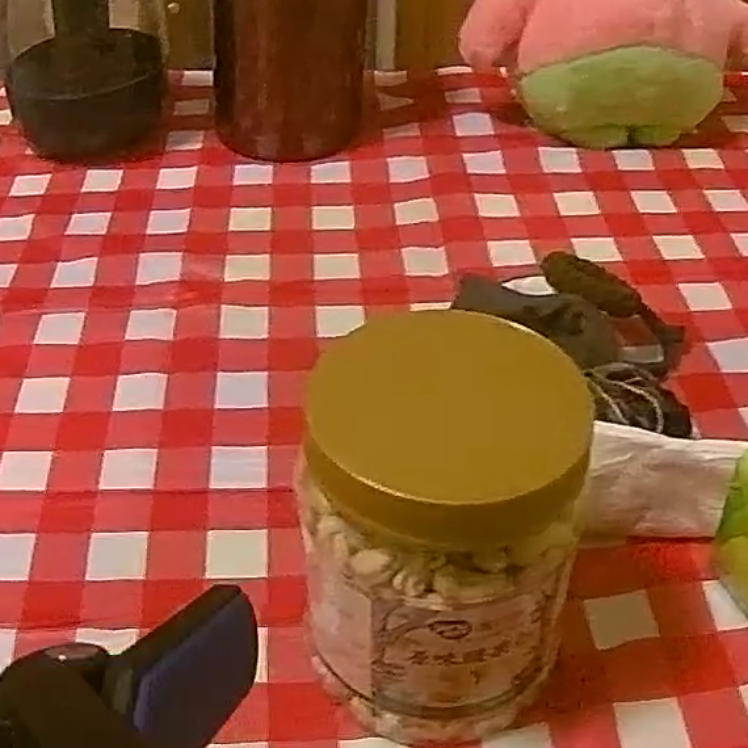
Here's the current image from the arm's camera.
Question: Horizontally, relative to the red-checked cloth seen at 46,429, is the gold-lidded jar left or right in the picture?
Answer: right

Question: With the gold-lidded jar as the destination, does the red-checked cloth seen at 46,429 travel closer to the camera or farther from the camera?
Answer: closer

Question: Is the gold-lidded jar thinner than 5.2 centimetres in width? (yes/no)
Answer: no

